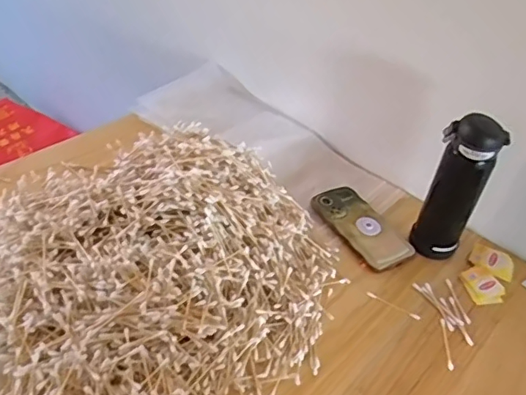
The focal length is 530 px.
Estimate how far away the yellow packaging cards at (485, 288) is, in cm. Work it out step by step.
Opposite edges: (470, 267), (496, 304)
True span across the view ≈ 6.1 cm
Span in the image = √((496 - 470)² + (304 - 267)²) = 45 px
Depth = focal length × true span / span in the image = 530 × 6.1 / 45 = 71.8 cm
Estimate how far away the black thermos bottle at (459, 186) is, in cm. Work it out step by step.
Opposite edges: (487, 115), (418, 252)
True span across the view ≈ 20.6 cm
Span in the image = √((487 - 418)² + (252 - 115)²) = 153 px
Depth = focal length × true span / span in the image = 530 × 20.6 / 153 = 71.4 cm
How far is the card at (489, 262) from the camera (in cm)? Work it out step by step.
Opposite edges: (471, 251), (513, 271)
True span across the view ≈ 6.8 cm
Span in the image = √((513 - 471)² + (271 - 251)²) = 47 px
Depth = focal length × true span / span in the image = 530 × 6.8 / 47 = 76.7 cm
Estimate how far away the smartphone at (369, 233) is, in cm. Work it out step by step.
Opposite edges: (324, 191), (398, 263)
True span across the view ≈ 15.3 cm
Span in the image = √((398 - 324)² + (263 - 191)²) = 103 px
Depth = focal length × true span / span in the image = 530 × 15.3 / 103 = 78.7 cm
